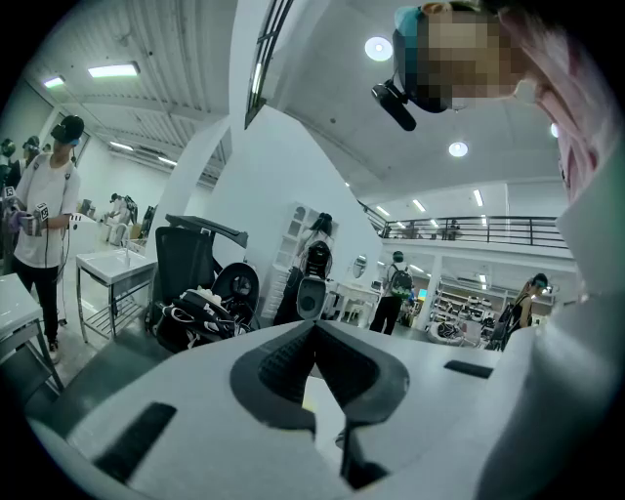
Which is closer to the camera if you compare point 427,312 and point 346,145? point 427,312
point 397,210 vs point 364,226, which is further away point 397,210
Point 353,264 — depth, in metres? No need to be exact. 3.2
